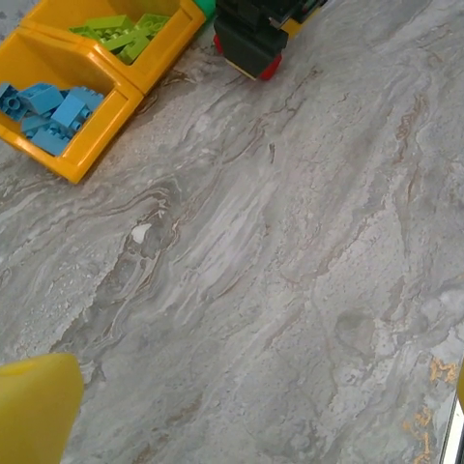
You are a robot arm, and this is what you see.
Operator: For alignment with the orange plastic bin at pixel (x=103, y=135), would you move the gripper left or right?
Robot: left
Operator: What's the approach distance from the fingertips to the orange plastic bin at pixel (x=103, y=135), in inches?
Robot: 12.7
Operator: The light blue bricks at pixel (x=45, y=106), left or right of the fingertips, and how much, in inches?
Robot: left by 9.4
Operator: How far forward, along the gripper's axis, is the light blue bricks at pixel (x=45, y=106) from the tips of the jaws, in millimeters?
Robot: 351
